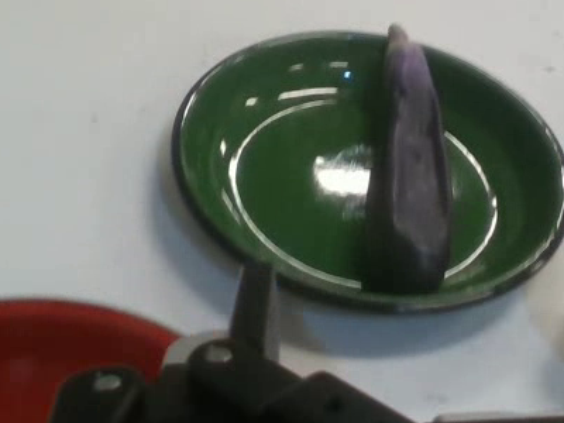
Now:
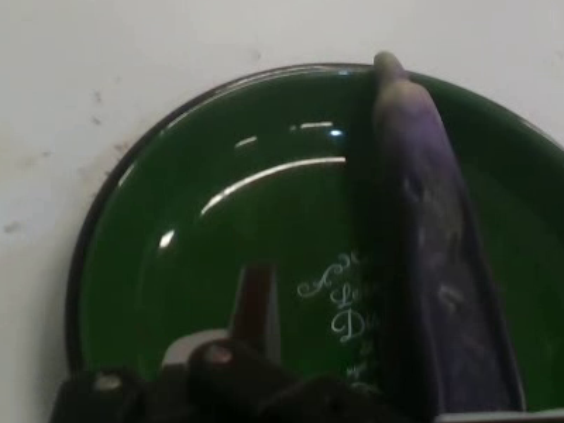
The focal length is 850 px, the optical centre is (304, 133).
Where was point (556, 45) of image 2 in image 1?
[535, 52]
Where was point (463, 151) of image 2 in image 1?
[446, 94]
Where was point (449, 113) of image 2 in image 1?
[438, 69]
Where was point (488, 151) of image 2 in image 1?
[463, 94]
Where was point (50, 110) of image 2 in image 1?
[172, 52]
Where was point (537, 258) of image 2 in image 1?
[490, 160]
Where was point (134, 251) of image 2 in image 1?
[216, 117]
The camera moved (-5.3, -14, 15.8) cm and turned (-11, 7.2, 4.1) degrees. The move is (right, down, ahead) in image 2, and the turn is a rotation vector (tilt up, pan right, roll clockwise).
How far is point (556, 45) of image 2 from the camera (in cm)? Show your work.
Same point in image 1: (535, 52)
Lens distortion: small
Without the rotation = (535, 52) rotated by (11, -7.2, -4.1) degrees = (418, -127)
Parallax in y = -127 - 45 = -172 px
Pixels from centre = -127 - 133 = -260 px
Depth = (focal length * move down - pixels from centre * move ahead) / parallax = (850 * (-14) - (-260) * 15.8) / (-172) = (-11900 - (-4108)) / (-172) = -7792 / (-172) = 45.3 cm
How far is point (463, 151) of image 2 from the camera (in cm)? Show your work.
Same point in image 1: (446, 94)
Lens distortion: small
Without the rotation = (446, 94) rotated by (11, -7.2, -4.1) degrees = (331, -78)
Parallax in y = -78 - 151 = -229 px
Pixels from centre = -78 - 133 = -211 px
Depth = (focal length * move down - pixels from centre * move ahead) / parallax = (850 * (-14) - (-211) * 15.8) / (-229) = (-11900 - (-3333.8)) / (-229) = -8566.2 / (-229) = 37.4 cm
